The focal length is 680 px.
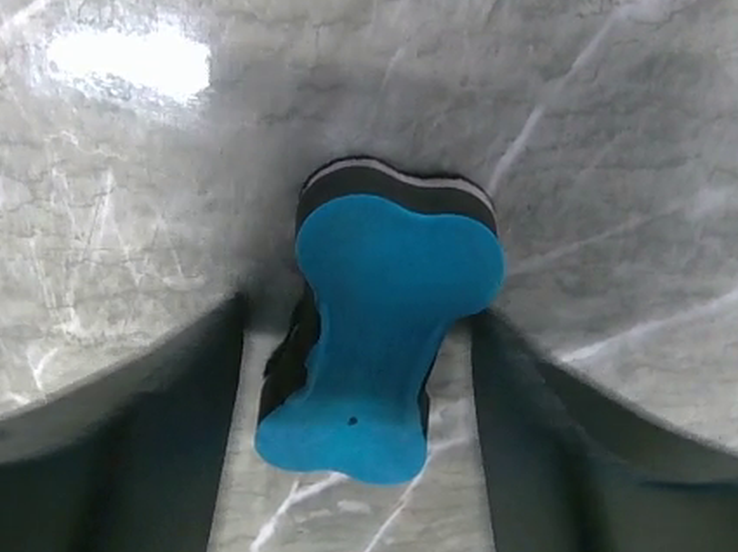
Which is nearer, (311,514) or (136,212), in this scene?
(136,212)

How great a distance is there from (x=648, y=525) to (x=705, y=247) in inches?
3.98

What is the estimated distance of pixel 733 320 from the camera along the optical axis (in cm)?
15.2

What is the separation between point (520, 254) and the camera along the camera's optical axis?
14.3 cm

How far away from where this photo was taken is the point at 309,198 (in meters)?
0.122

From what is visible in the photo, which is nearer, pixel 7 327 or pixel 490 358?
pixel 490 358

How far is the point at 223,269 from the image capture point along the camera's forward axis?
0.481 ft

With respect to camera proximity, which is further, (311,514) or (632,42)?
(311,514)

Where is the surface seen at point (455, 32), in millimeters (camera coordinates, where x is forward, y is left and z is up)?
(116, -15, 43)

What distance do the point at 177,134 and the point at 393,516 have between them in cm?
12.3

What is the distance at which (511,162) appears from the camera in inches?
5.13

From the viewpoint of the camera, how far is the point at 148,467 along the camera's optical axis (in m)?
0.089

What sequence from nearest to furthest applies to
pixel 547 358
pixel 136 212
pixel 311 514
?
pixel 547 358 < pixel 136 212 < pixel 311 514

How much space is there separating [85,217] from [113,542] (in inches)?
3.14

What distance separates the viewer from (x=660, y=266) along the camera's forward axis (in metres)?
0.144

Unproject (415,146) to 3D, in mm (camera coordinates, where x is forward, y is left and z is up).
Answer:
(129, -9, 25)

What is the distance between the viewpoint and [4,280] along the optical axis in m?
0.149

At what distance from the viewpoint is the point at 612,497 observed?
0.204ft

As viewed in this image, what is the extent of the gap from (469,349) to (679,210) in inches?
2.09

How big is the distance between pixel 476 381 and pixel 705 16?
0.262 ft

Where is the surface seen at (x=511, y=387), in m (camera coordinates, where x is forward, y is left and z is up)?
(0.105, -0.022, -0.017)

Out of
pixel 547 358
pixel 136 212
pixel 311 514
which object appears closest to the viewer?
pixel 547 358

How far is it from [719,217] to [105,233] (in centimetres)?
12.7
